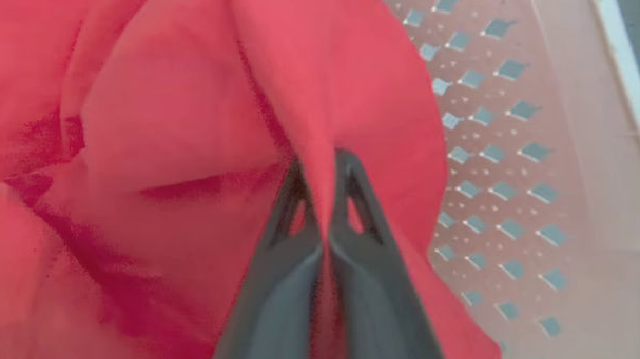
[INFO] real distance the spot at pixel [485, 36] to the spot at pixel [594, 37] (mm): 30
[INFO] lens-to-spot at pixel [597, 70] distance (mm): 113
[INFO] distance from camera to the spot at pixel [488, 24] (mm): 132
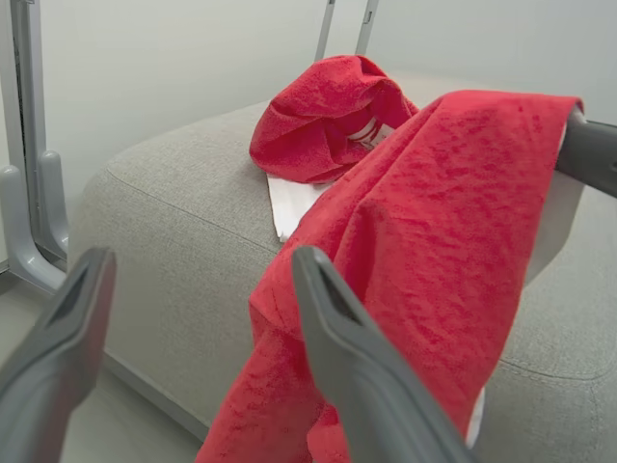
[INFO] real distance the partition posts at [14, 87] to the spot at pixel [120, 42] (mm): 219
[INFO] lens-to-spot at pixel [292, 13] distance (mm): 1281
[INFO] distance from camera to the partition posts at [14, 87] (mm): 603
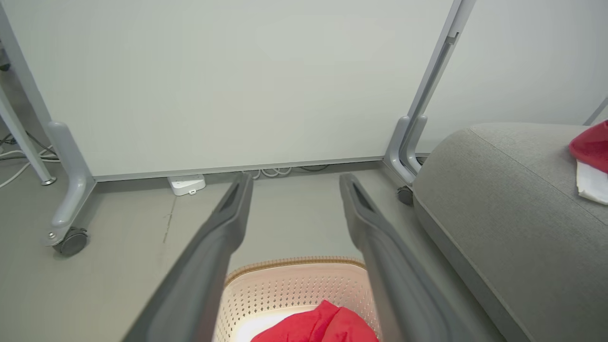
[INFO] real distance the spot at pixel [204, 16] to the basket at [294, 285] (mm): 553
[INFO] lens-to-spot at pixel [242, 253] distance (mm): 561
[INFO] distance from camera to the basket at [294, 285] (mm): 422
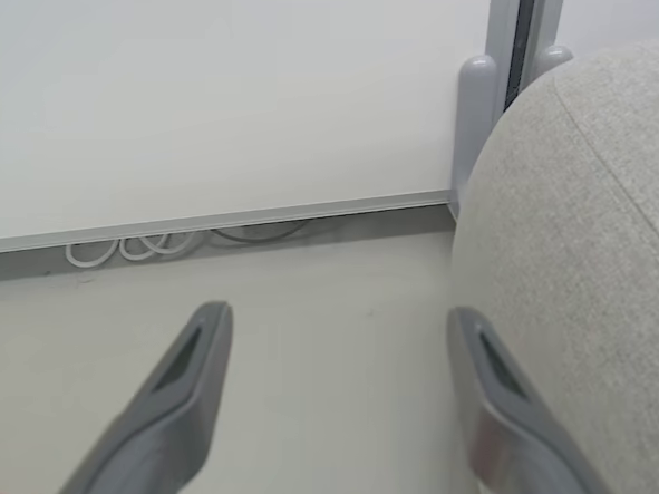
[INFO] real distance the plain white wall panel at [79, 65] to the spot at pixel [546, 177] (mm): 470
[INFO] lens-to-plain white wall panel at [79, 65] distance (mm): 546
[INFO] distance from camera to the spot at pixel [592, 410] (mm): 189
